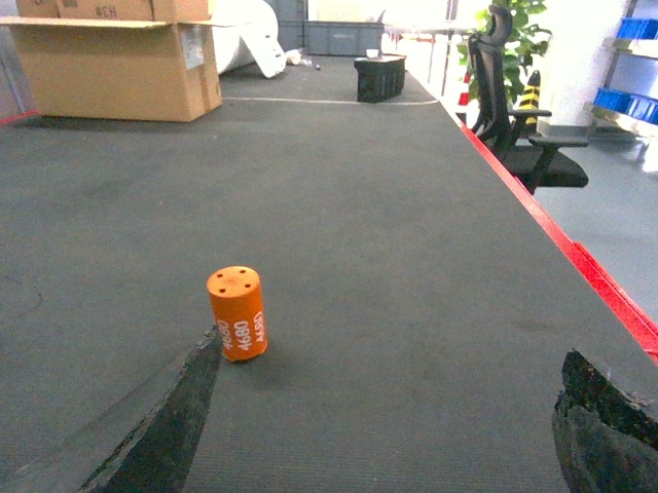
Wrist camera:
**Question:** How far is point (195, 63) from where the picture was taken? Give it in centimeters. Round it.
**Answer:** 114 centimeters

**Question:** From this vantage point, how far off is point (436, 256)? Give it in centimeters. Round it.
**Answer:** 56 centimeters

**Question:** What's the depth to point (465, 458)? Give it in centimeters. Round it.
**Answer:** 31 centimeters

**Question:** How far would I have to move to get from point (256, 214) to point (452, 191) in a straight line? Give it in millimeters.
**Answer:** 366 millimeters

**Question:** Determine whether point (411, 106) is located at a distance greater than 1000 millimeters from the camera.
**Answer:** yes

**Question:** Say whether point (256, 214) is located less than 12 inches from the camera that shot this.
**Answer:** no

